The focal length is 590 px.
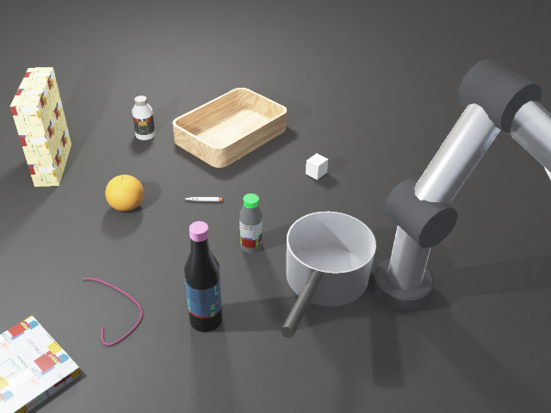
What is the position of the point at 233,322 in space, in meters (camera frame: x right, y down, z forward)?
(-0.077, 0.214, 1.098)

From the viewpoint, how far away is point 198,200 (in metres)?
1.356

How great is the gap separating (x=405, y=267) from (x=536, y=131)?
325 millimetres

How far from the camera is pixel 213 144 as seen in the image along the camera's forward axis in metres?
1.533

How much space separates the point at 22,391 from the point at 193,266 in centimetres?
33.9

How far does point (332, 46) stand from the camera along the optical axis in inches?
78.55

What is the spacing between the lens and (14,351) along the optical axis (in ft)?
3.315

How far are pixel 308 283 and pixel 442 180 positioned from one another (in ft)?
0.942

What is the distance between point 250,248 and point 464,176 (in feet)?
1.495

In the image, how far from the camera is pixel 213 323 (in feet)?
3.512

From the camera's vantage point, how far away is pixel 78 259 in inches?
47.66

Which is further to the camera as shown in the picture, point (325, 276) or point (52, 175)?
point (52, 175)

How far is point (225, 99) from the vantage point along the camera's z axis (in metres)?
1.628

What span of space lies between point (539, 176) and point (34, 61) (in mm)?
1515

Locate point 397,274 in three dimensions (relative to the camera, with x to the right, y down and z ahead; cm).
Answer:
(22.7, 12.6, 111.2)

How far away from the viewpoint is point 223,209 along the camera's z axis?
4.401ft

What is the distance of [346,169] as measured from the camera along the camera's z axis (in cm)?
146.9

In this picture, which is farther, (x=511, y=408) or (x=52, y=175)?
(x=52, y=175)

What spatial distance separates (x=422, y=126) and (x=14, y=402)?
3.915 feet

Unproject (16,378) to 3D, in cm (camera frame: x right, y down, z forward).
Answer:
(-42.6, 28.3, 97.1)
